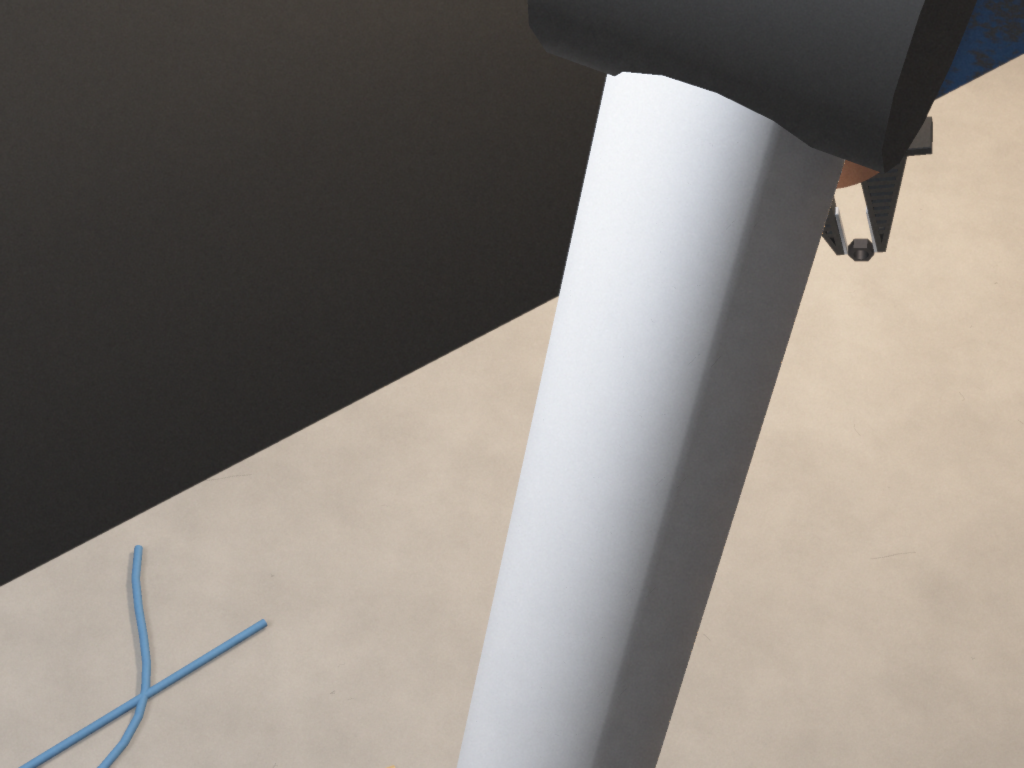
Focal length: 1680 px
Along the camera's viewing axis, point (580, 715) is 0.639 metres out.
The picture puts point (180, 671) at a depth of 1.014 metres.
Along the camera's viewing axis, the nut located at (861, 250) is 0.952 metres out.
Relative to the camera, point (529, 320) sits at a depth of 1.257 metres.
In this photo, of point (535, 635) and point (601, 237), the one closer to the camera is point (601, 237).
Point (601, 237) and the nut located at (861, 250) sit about 0.441 metres from each other.
